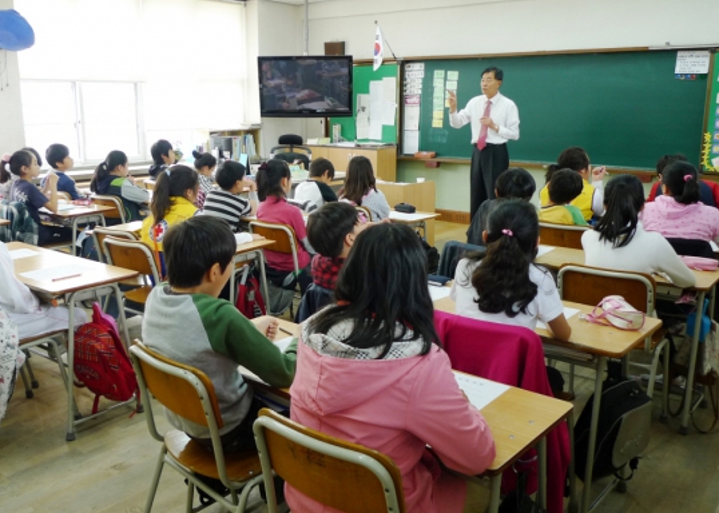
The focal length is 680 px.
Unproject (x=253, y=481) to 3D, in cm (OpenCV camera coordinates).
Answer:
(-29, 62, 188)

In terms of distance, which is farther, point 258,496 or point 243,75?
point 243,75

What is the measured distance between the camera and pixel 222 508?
2.53 m

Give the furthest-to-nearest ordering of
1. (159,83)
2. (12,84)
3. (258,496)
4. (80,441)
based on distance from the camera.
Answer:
(159,83) > (12,84) > (80,441) > (258,496)

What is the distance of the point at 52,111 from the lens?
736cm

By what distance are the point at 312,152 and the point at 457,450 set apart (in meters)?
7.68

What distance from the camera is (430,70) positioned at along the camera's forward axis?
8.25 meters

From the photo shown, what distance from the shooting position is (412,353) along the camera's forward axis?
1398mm

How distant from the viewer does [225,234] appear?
2.06 meters

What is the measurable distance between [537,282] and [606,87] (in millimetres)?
5445

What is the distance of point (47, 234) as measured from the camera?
17.4 ft

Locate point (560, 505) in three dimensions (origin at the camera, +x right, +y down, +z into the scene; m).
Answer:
(0.60, 0.74, 2.04)

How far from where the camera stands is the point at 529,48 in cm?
745

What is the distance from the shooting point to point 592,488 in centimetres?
262

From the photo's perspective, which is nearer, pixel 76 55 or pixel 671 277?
pixel 671 277

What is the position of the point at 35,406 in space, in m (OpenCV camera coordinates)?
(-1.64, 0.76, 3.42)

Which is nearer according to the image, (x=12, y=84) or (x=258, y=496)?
(x=258, y=496)

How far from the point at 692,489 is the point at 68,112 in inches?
279

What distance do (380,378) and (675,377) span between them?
251 centimetres

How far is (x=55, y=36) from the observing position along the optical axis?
281 inches

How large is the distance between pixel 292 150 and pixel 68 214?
11.7ft

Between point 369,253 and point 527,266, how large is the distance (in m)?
0.88

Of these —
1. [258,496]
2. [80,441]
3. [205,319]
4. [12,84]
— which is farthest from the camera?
[12,84]
